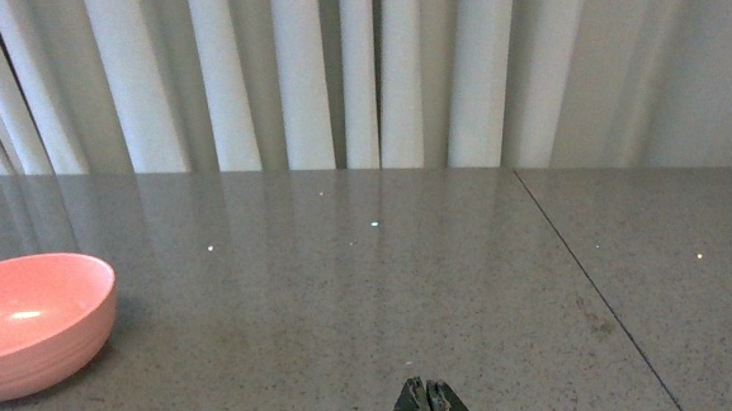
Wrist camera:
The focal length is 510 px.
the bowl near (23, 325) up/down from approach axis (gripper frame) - Down: 155 millimetres.
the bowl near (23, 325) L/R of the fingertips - Left.
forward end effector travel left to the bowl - 238 millimetres.
